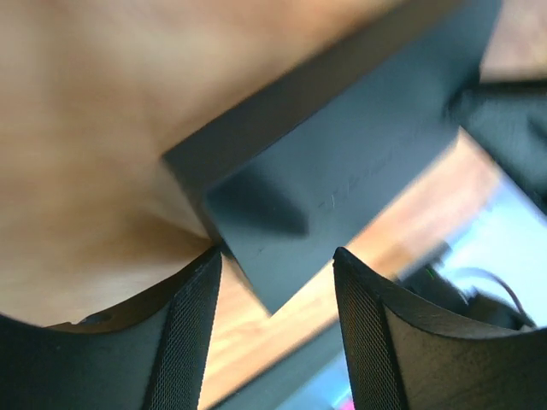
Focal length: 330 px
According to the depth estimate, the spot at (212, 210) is 9.5 cm from the camera.
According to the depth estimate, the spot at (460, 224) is 60.0 cm from the camera.
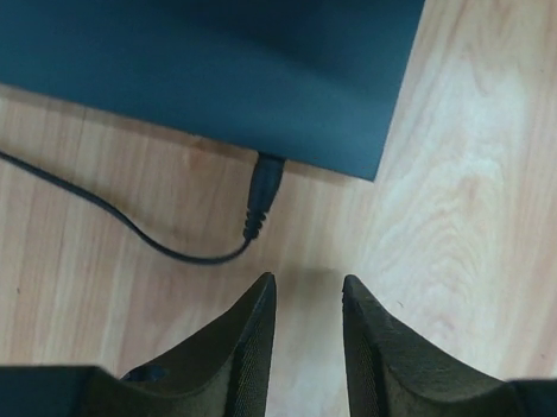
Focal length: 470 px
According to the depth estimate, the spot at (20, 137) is 15.1 cm from the camera.
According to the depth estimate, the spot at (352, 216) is 15.3 cm from the camera.
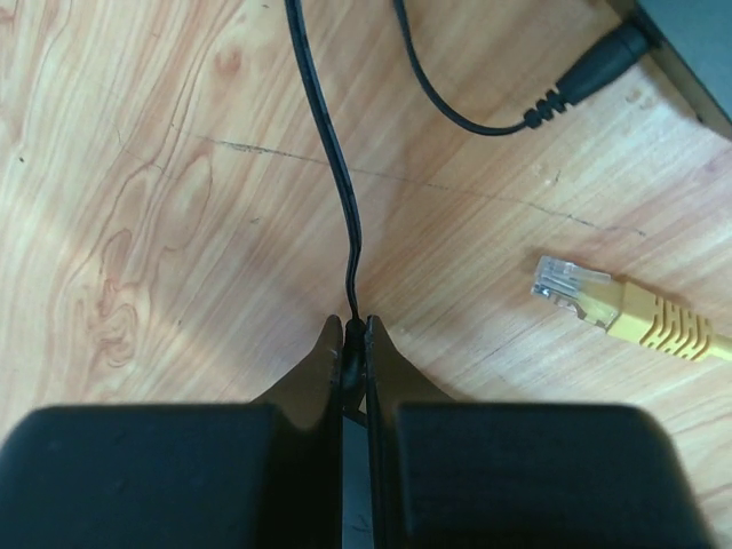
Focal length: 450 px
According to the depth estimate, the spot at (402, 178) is 12.6 cm from the camera.
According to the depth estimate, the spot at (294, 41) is 11.2 cm from the camera.
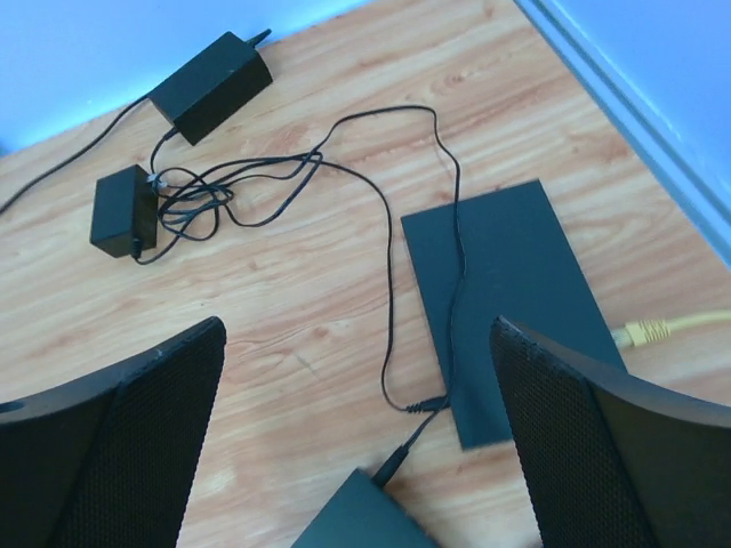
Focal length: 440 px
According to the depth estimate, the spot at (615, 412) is 7.9 cm from the camera.
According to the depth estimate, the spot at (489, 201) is 30.2 cm from the camera.
